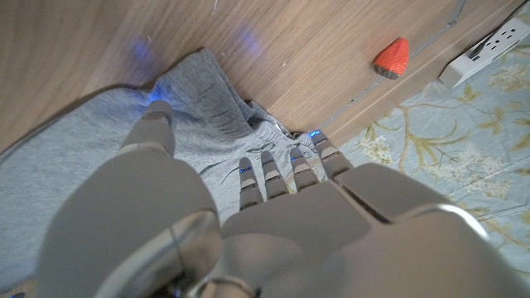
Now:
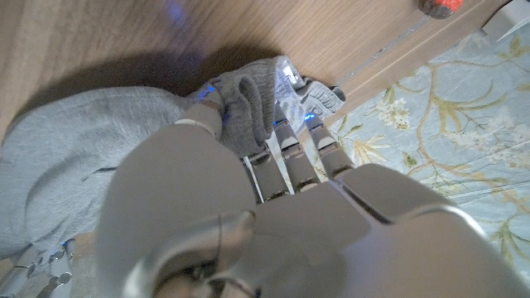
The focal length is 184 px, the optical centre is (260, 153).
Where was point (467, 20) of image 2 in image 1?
[423, 73]
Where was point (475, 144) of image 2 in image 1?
[452, 176]
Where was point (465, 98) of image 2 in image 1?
[436, 135]
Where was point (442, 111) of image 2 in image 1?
[418, 146]
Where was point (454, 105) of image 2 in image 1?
[427, 141]
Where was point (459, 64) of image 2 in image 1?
[426, 106]
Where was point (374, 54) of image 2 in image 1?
[348, 103]
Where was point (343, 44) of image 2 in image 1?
[318, 98]
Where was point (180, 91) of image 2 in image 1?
hidden
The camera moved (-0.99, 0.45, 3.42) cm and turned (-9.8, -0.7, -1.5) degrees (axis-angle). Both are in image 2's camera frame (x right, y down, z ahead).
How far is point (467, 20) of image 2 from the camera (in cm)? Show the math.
In image 1: (423, 73)
Lens distortion: small, but non-square pixels can throw off triangulation
Estimated depth ≈ 36.2 cm
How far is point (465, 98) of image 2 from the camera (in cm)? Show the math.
In image 1: (436, 135)
Lens distortion: small
Without the rotation = (436, 135) rotated by (9.8, 0.7, 1.5) degrees = (447, 107)
Shift in x = 447 - 465 = -18 px
Pixels from centre = 447 - 260 = 187 px
Depth = (focal length × move right - pixels from centre × move ahead) / shift = (184 × (-0.99) - 187 × 3.42) / (-18) = (-182.16 - 639.54) / (-18) = -821.7 / (-18) = 45.7 cm
